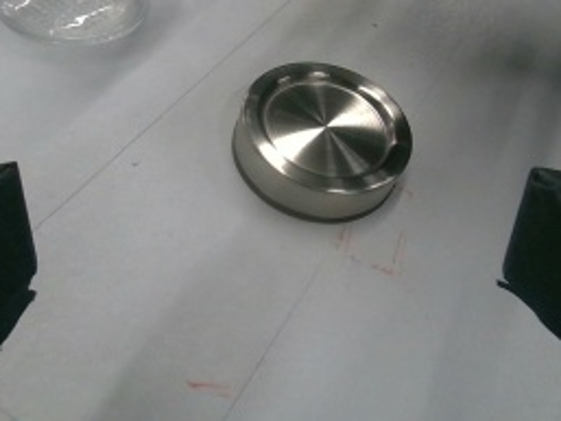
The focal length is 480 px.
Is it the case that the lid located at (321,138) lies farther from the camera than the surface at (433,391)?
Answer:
yes
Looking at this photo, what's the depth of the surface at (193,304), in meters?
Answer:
approx. 0.161 metres
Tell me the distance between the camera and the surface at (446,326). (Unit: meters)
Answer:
approx. 0.179 metres
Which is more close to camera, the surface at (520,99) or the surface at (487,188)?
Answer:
the surface at (487,188)
